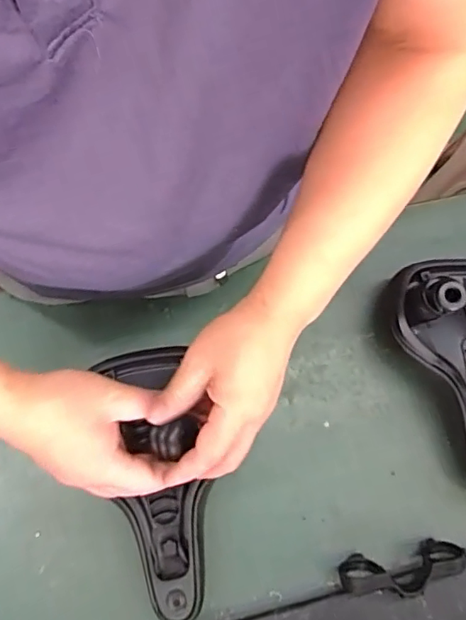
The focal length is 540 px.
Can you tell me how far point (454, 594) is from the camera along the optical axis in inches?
22.36

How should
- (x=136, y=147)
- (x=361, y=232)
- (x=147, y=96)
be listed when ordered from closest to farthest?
1. (x=147, y=96)
2. (x=136, y=147)
3. (x=361, y=232)

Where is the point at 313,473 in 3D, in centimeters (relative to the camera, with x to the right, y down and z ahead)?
(8.8, 17.7, 61.2)

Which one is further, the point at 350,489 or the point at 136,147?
the point at 350,489

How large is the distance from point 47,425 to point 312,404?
1.083ft

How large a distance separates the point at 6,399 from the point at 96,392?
0.208 ft

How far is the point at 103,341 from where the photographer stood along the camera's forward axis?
0.637 m

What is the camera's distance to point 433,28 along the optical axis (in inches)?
11.21

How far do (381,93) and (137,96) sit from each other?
156mm

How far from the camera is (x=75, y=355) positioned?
62.6 cm

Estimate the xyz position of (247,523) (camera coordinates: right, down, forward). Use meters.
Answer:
(0.014, 0.222, 0.587)

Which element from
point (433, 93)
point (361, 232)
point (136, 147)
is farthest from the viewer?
point (361, 232)

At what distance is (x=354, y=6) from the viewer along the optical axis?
0.244 metres

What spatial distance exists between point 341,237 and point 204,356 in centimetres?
13.8

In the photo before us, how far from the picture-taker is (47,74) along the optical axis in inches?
8.39

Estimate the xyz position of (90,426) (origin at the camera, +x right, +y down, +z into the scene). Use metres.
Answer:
(-0.106, 0.085, 0.404)

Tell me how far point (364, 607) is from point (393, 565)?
0.180 ft

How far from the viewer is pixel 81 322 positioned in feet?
2.092

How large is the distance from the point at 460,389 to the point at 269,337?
29.0 centimetres

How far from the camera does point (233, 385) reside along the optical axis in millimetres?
404

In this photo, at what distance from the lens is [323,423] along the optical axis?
2.061 feet

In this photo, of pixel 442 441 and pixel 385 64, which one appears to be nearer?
pixel 385 64

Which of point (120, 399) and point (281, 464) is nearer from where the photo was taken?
point (120, 399)
